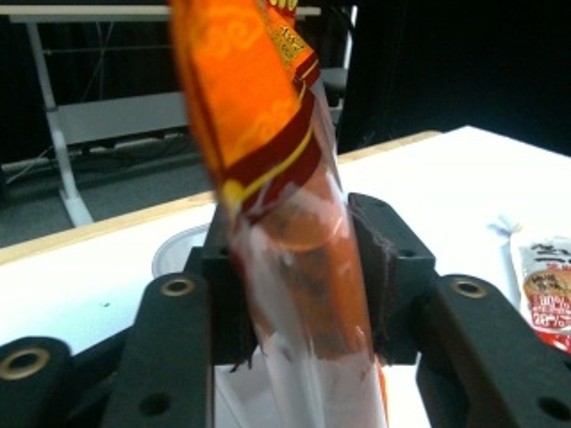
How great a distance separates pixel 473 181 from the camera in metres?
0.469

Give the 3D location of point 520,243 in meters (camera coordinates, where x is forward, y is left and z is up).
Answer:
(0.337, -0.197, -0.025)

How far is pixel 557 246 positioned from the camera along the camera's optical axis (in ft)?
1.080

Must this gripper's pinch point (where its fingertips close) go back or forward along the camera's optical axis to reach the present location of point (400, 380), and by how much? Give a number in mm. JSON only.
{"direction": "forward", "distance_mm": 109}

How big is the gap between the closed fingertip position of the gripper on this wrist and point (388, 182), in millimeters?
355

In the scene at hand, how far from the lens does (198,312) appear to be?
66mm

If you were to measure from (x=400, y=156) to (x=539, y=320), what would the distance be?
0.969 feet

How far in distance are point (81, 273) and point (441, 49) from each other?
1349mm

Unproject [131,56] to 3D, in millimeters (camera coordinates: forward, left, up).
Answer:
(1618, 665, 680)

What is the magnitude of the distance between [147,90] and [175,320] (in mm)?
1883

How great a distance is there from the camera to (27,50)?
1.332 m

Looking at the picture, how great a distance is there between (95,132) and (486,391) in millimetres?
1694

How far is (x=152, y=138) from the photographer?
216.4cm

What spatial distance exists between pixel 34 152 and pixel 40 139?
6.9 cm

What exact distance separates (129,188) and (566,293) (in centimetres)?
167.9

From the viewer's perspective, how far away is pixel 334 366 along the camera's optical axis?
7.7 cm

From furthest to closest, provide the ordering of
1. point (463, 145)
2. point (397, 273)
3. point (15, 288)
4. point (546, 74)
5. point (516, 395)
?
point (546, 74)
point (463, 145)
point (15, 288)
point (397, 273)
point (516, 395)

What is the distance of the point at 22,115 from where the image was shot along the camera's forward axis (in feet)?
5.112

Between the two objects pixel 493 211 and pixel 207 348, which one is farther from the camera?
pixel 493 211

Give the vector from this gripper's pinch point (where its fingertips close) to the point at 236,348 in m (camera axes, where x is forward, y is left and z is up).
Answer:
(-0.031, 0.015, -0.022)

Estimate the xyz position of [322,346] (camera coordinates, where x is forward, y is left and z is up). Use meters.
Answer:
(0.075, -0.007, -0.026)

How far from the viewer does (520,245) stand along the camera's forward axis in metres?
0.334

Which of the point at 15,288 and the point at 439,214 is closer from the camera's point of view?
the point at 15,288

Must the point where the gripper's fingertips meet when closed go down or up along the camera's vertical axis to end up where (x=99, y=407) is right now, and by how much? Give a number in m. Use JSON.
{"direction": "down", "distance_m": 0.024}

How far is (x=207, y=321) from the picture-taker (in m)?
0.064

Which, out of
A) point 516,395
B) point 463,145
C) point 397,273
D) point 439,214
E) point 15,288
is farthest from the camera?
point 463,145

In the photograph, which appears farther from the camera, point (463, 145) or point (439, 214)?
point (463, 145)
